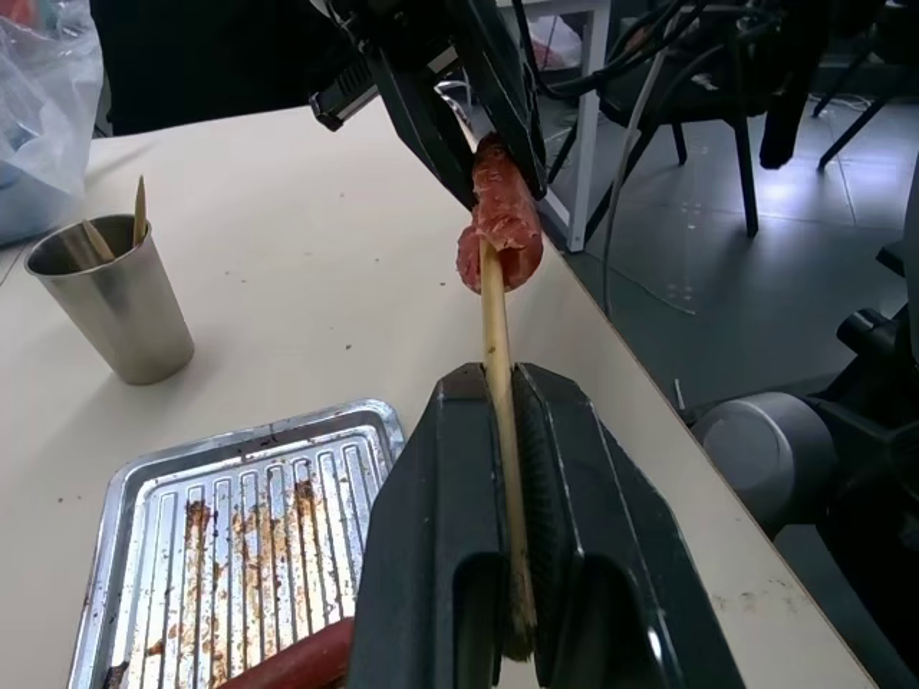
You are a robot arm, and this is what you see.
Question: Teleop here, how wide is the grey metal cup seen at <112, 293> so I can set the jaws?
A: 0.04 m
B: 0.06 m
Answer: B: 0.06 m

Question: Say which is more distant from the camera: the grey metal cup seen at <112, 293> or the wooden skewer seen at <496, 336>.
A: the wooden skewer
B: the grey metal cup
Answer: B: the grey metal cup

